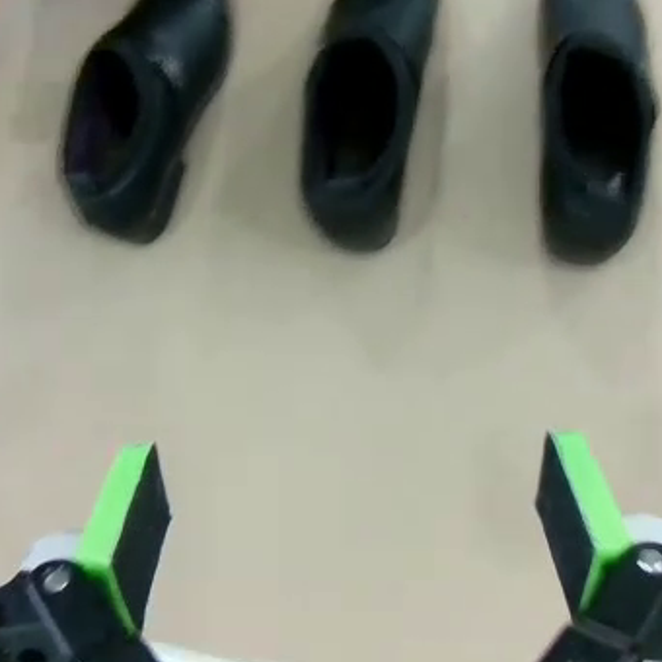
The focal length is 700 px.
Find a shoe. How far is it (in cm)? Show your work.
Pixel: (365, 80)
Endpoints: (307, 78), (416, 98)
Span in pixels = √((416 − 307)² + (98 − 78)²) = 111 px
Actual span ≈ 7.3 cm
Depth = focal length × actual span ÷ span in pixels = 700 × 7.3 ÷ 111 = 46.0 cm
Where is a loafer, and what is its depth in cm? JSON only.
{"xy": [598, 96], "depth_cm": 44.7}
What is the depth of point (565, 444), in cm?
12.5
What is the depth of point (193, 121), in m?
0.529
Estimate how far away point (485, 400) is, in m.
0.462
